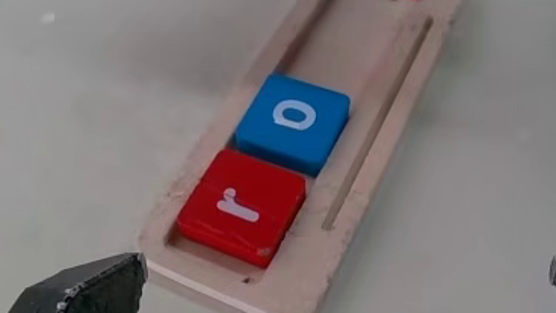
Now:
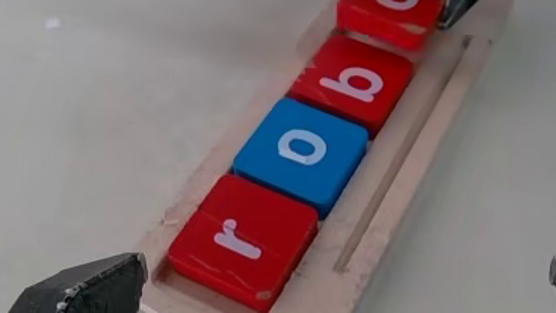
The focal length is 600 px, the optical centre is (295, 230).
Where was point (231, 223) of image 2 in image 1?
[231, 191]
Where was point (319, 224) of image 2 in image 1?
[308, 190]
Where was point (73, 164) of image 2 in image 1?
[82, 145]
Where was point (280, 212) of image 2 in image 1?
[273, 180]
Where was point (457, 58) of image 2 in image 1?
[422, 38]
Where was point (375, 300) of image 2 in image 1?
[359, 252]
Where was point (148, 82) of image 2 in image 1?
[144, 69]
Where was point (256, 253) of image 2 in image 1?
[254, 216]
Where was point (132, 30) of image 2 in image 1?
[125, 22]
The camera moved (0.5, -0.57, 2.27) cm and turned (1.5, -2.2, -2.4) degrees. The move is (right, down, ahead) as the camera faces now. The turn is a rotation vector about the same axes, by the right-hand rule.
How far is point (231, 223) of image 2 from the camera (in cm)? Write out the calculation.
Same point in image 1: (231, 191)
Lens distortion: small
With the camera's turn undone = (231, 191) rotated by (-1.5, 2.2, 2.4) degrees = (256, 205)
Disparity in x = 256 - 231 = 25 px
Pixels from centre = 256 - 295 = -39 px
Depth = (focal length * move right - pixels from centre * move ahead) / disparity = (600 * 0.5 - (-39) * 2.27) / 25 = (300 - (-88.53)) / 25 = 388.53 / 25 = 15.5 cm
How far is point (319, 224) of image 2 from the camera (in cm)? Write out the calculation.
Same point in image 1: (308, 190)
Lens distortion: small
With the camera's turn undone = (308, 190) rotated by (-1.5, 2.2, 2.4) degrees = (332, 207)
Disparity in y = 207 - 224 = -17 px
Pixels from centre = 207 - 230 = -23 px
Depth = (focal length * move down - pixels from centre * move ahead) / disparity = (600 * (-0.57) - (-23) * 2.27) / (-17) = (-342 - (-52.21)) / (-17) = -289.79 / (-17) = 17.0 cm
